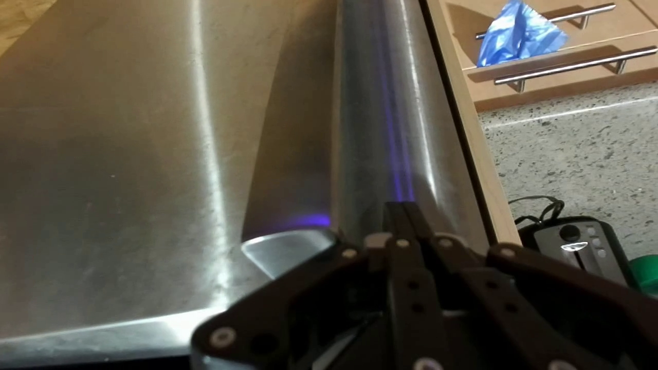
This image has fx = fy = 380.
Relative to the camera, the granite counter at (570, 148) sits at a depth of 21.0 in.
Out of the spot at pixel (472, 126) and the toaster at (579, 246), closest to the camera is the spot at pixel (472, 126).
The camera is separated from the spot at pixel (430, 309) by 3.5 in.
